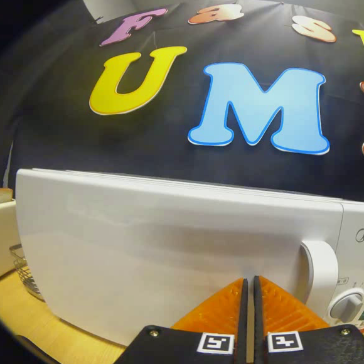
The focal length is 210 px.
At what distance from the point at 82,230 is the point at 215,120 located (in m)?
0.420

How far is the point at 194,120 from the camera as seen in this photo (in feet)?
1.624

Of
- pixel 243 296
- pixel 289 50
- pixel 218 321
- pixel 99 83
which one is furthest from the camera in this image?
pixel 99 83

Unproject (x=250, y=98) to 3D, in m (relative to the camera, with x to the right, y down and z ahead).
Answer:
(0.153, -0.246, 0.459)

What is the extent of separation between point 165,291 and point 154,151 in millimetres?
423

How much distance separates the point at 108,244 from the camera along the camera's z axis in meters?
0.151

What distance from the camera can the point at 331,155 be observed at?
40.3cm

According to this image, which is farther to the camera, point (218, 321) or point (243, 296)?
point (243, 296)

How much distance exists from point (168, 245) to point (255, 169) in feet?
1.200

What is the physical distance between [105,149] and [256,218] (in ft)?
1.723

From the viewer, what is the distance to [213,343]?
5.5 centimetres

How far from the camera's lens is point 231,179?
1.516 feet

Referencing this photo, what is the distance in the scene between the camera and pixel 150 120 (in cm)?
52.4

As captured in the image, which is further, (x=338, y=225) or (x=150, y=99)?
(x=150, y=99)

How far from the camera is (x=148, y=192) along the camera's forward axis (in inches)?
5.69

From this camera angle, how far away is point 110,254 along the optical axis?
0.150 metres

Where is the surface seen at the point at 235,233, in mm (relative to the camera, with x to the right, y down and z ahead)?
(35, 40, 130)

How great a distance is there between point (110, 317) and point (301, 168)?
1.596 ft

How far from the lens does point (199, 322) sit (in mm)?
79

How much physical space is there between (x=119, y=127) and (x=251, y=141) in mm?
358

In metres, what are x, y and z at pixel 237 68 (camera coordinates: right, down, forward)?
(0.122, -0.369, 0.480)

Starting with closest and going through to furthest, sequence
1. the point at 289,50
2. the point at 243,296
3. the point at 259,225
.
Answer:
the point at 243,296 → the point at 259,225 → the point at 289,50

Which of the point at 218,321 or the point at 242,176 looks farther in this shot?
the point at 242,176
